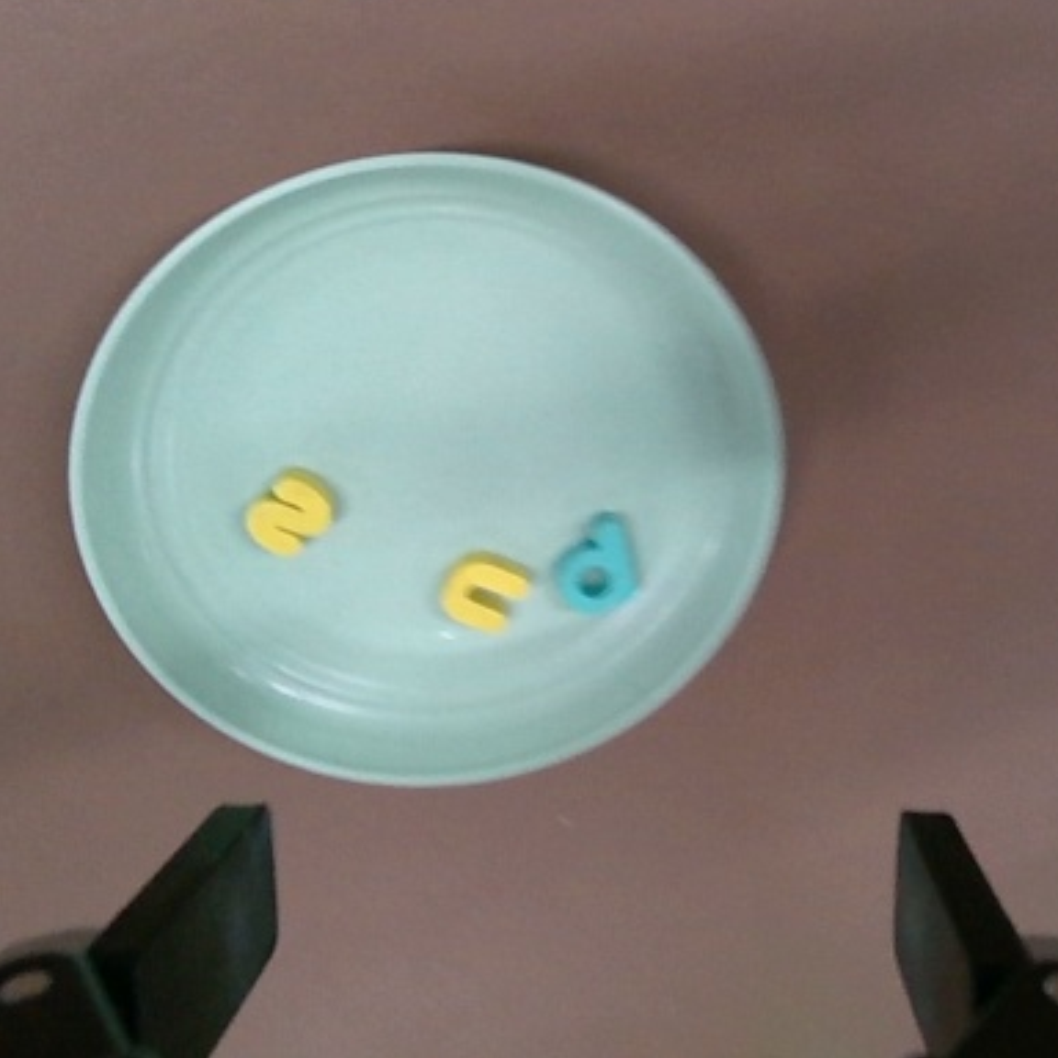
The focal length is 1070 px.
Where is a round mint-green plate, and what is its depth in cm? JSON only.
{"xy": [472, 340], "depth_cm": 31.2}
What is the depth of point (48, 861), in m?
0.35
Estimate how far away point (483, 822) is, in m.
0.39
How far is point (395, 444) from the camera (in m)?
0.32
